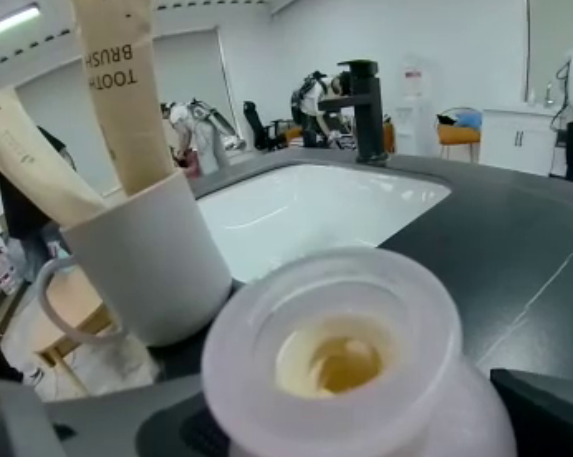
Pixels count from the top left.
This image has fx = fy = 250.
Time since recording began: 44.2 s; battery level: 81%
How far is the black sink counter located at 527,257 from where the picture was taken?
0.12 m
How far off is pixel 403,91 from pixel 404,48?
0.58 m
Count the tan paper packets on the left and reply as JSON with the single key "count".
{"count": 2}
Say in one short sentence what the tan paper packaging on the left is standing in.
The tan paper packaging is standing in a white mug.
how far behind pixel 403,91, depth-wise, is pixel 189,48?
1.49 m
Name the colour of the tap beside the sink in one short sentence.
The tap is black.
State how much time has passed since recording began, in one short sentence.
44.2 s have passed since recording began.
